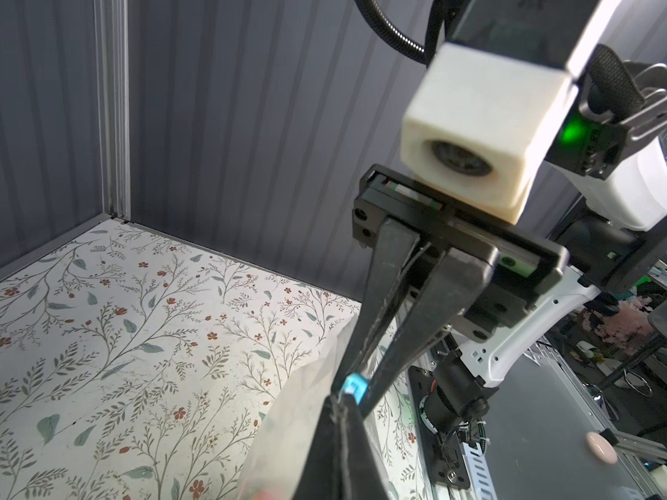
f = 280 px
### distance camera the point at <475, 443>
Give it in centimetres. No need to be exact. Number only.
49

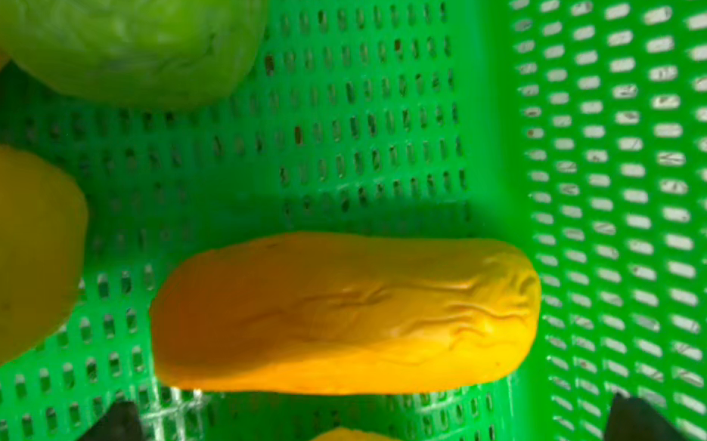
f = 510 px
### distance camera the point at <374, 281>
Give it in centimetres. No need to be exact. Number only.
15

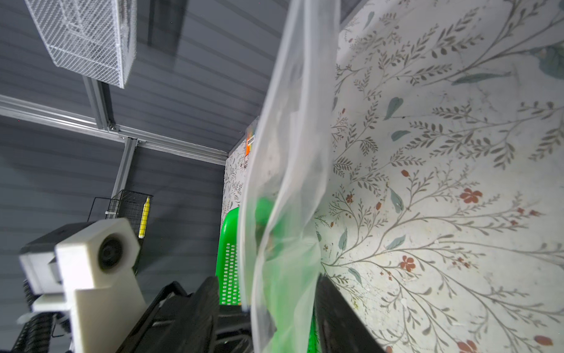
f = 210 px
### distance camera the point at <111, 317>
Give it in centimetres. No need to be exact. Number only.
13

